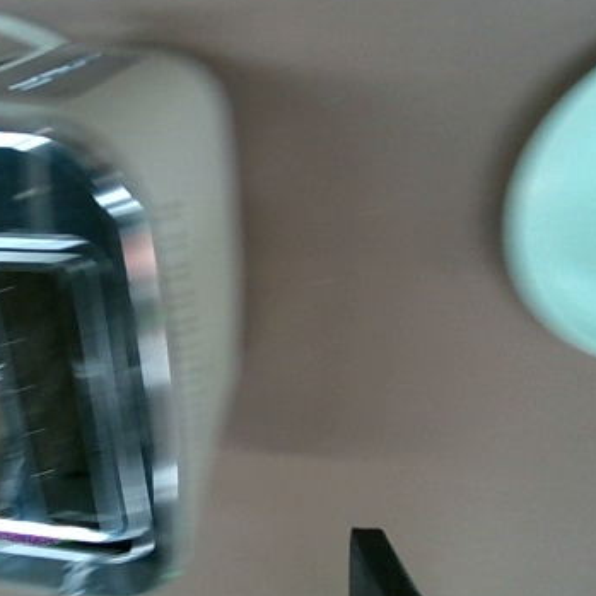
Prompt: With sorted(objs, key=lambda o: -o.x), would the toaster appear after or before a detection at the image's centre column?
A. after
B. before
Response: A. after

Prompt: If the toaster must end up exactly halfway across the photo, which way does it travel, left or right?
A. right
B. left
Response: A. right

